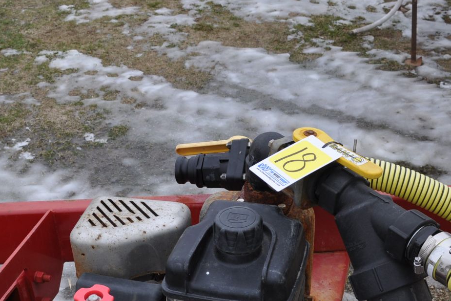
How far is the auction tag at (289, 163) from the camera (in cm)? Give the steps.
Edge pixels: (249, 169), (341, 154)
Real size ≈ 18.4 cm
Apparent size = √((341 - 249)² + (169 - 154)²) = 93 px
Focal length ≈ 670 px
Depth = focal length · real size / apparent size = 670 · 18.4 / 93 = 132.6 cm
